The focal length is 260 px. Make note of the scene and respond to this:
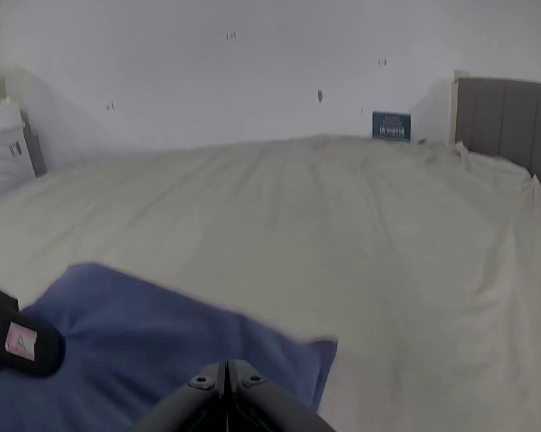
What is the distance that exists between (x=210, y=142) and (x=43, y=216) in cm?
79.2

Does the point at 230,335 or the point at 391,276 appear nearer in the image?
the point at 230,335

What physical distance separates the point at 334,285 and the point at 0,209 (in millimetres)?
1082

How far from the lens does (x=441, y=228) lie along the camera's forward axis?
0.341 m

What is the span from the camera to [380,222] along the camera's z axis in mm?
362

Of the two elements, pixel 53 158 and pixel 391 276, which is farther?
pixel 53 158

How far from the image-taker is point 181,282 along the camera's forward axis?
26.4 cm

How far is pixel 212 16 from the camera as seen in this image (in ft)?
2.960

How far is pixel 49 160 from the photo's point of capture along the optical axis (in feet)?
4.005

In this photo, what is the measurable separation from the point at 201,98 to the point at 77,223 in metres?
0.841

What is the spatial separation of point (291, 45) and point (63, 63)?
1171 mm

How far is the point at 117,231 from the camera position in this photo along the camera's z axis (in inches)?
14.76

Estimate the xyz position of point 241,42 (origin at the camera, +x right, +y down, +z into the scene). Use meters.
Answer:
(-0.093, -0.725, 0.952)

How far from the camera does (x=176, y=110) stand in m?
1.089

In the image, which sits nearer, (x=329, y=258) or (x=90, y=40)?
(x=329, y=258)

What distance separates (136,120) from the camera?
1.114 metres

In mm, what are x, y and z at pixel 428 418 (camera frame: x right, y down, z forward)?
(118, 133, 127)

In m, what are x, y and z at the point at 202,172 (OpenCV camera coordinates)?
(-0.163, -0.109, 0.628)

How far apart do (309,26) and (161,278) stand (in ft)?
3.594

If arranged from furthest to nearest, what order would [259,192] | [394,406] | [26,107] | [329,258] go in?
[26,107] → [259,192] → [329,258] → [394,406]

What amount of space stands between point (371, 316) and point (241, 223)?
22.1cm

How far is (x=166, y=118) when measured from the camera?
110.6 centimetres

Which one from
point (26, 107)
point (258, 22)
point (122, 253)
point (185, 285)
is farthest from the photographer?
point (26, 107)
